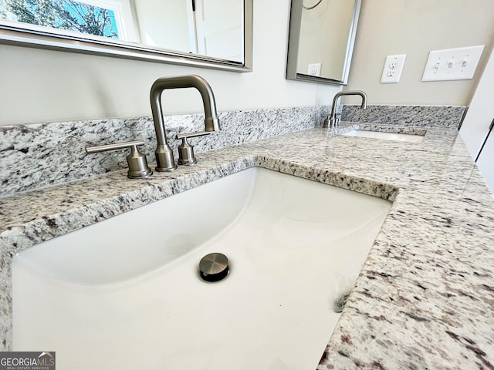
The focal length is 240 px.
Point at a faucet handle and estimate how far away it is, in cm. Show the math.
Pixel: (131, 158)
Endpoints: (87, 146), (152, 171)
Size in pixels = sqrt((152 - 87)^2 + (171 - 146)^2) = 70 px
Real size ≈ 11.3 cm
Distance = focal length * real size / size in pixels = 240 * 11.3 / 70 = 38.7 cm
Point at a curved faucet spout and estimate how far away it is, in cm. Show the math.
Pixel: (160, 121)
Endpoints: (156, 169), (195, 75)
Size in pixels = sqrt((195 - 156)^2 + (169 - 75)^2) = 102 px
Real size ≈ 15.9 cm
Distance = focal length * real size / size in pixels = 240 * 15.9 / 102 = 37.4 cm
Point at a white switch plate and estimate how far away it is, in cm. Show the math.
Pixel: (452, 63)
Endpoints: (424, 72), (481, 55)
Size in pixels = sqrt((481 - 424)^2 + (72 - 55)^2) = 59 px
Real size ≈ 20.5 cm
Distance = focal length * real size / size in pixels = 240 * 20.5 / 59 = 83.4 cm
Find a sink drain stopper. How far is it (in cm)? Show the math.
Pixel: (214, 267)
Endpoints: (201, 276), (227, 258)
Size in pixels = sqrt((227 - 201)^2 + (276 - 258)^2) = 32 px
Real size ≈ 5.3 cm
Distance = focal length * real size / size in pixels = 240 * 5.3 / 32 = 39.8 cm
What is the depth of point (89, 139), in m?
0.382
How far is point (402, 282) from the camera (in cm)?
22.7
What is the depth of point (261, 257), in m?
0.435
